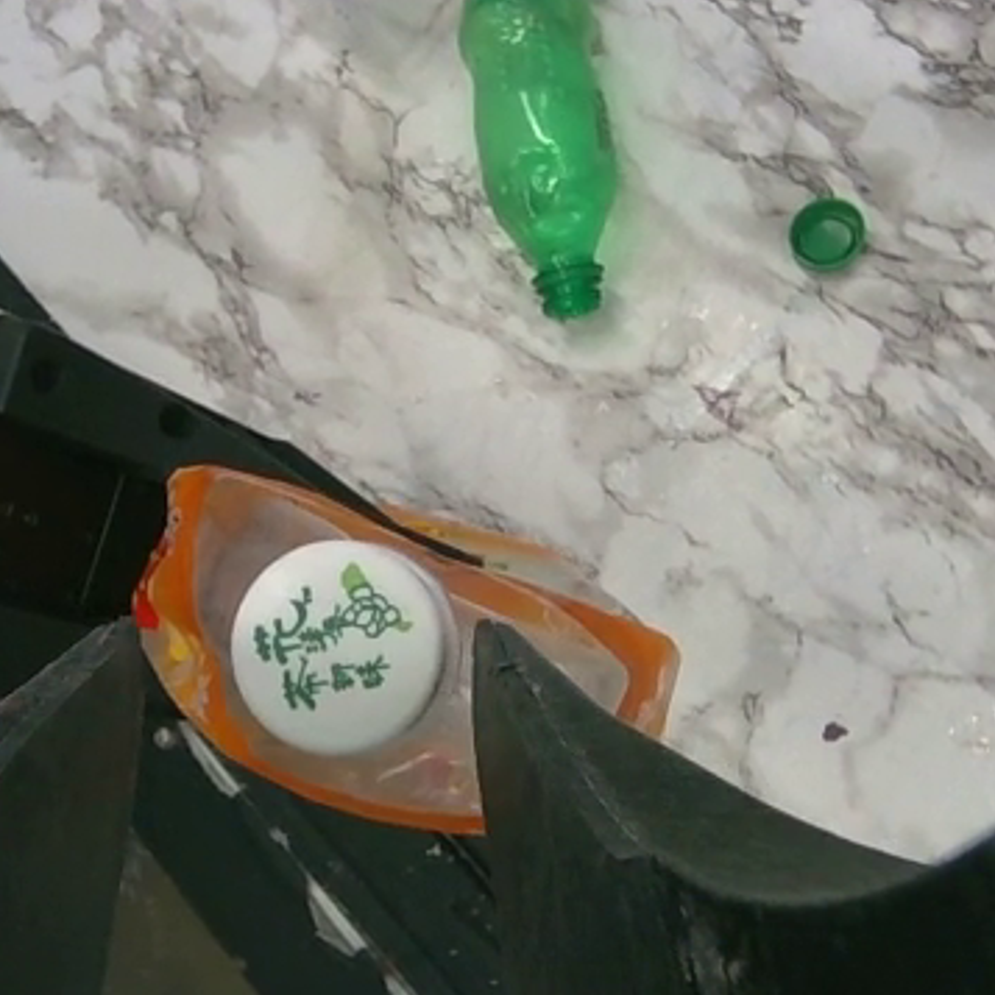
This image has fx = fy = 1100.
To drag a selection box from the center of the slim green bottle at (525,26) to the center of the dark green cap at (829,227) in top-origin pixel coordinates, would the y displacement be positive or negative? -> positive
To approach the slim green bottle at (525,26) from its side facing toward the gripper, should you come in from the right or left, in the camera's view? -> left
If you crop this photo from the bottom edge upward, is the slim green bottle at (525,26) the last of the two to be cut away, compared with the dark green cap at (829,227)? -> yes
Pushing the orange bottle at (310,634) away from the dark green cap at (829,227): left or right, camera view? -> left
Which side edge of the image does the slim green bottle at (525,26) fail to be nearer to than the orange bottle at (310,634), right or left? -> left
Would you be wrong to say the dark green cap at (829,227) is in neither the centre nor the right of the picture? -> yes
